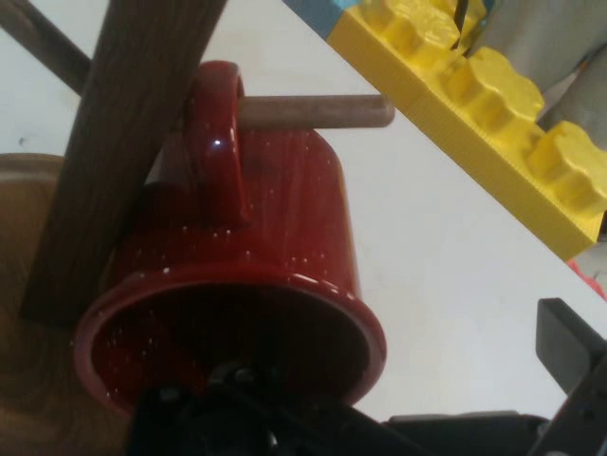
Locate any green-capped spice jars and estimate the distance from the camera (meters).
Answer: I'd need a view that shows the green-capped spice jars, and this one doesn't.
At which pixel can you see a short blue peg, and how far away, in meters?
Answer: This photo doesn't show any short blue peg.
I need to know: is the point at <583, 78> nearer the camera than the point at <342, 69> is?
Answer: no
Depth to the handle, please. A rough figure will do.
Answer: 0.15 m
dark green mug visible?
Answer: no
